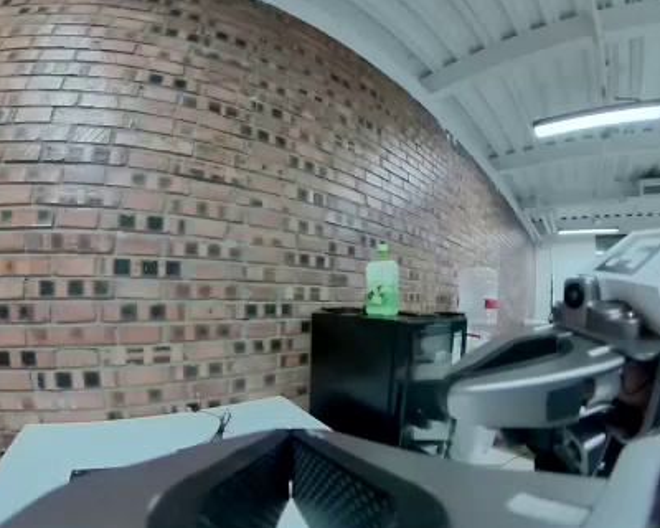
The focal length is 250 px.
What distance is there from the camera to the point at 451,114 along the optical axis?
2.090 m

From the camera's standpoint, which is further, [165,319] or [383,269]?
[383,269]

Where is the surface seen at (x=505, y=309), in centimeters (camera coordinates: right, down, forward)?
(220.9, 48.2, 286.9)

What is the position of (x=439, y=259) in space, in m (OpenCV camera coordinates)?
(0.699, -0.039, 1.589)

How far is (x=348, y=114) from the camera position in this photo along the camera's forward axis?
1136 mm

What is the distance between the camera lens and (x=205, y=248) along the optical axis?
0.657 meters

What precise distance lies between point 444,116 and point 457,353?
2.016 m

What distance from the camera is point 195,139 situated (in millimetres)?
664

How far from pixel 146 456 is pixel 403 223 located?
1395 millimetres

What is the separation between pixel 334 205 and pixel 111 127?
79.5 centimetres

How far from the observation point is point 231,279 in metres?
0.701

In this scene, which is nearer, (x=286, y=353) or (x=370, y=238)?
(x=286, y=353)

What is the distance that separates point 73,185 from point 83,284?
0.861ft

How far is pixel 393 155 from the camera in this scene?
1334 mm

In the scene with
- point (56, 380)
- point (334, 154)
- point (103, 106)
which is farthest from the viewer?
point (334, 154)

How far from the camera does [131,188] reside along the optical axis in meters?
0.533

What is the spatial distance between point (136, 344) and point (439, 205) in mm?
1785

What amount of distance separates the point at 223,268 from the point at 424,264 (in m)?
1.149

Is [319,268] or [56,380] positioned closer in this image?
[56,380]

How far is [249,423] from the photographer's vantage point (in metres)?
0.554

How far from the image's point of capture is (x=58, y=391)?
0.339 meters

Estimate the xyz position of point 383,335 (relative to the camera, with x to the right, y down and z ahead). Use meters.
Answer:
(0.141, 0.179, 0.623)

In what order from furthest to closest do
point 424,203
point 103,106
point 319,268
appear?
point 424,203
point 319,268
point 103,106
